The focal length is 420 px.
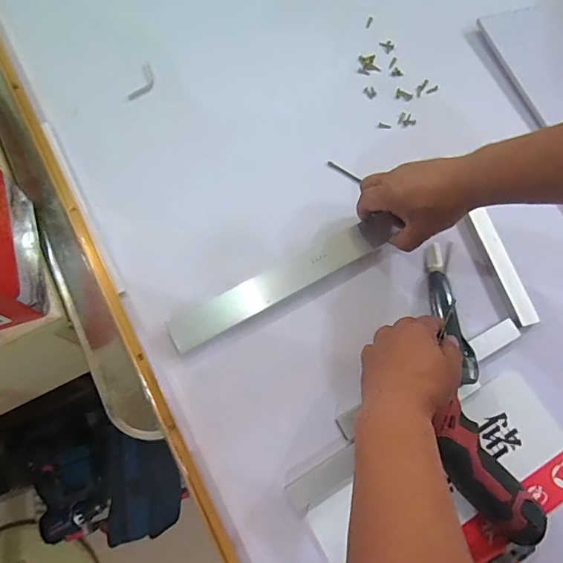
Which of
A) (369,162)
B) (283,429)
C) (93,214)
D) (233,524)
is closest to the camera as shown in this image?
(233,524)

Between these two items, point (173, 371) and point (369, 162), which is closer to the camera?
point (173, 371)

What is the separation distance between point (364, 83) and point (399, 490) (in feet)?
1.904

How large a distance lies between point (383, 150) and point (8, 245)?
0.498m

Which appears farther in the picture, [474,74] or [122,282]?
[474,74]

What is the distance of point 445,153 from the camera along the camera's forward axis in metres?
0.623

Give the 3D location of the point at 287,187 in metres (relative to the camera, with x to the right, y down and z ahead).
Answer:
(0.009, -0.133, 0.594)

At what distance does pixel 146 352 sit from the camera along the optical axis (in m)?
0.481

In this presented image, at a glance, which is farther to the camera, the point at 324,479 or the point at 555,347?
the point at 555,347

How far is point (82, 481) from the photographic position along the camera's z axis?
2.897 ft

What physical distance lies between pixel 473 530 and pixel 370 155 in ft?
1.580

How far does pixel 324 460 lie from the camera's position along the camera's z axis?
18.06 inches

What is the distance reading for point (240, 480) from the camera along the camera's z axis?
44.7cm

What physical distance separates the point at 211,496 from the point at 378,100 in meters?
0.581

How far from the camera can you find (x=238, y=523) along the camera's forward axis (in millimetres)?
432

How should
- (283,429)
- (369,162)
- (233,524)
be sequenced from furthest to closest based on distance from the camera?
(369,162) → (283,429) → (233,524)

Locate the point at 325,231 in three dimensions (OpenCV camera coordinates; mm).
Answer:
(58, -66, 554)

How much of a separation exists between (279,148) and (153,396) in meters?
0.382

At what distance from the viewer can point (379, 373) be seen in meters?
0.395

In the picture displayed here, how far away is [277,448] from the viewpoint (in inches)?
18.41

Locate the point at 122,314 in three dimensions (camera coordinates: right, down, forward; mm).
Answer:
(-188, 39, 494)

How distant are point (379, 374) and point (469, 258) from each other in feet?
0.825

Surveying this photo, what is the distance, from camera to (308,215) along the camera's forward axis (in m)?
0.578
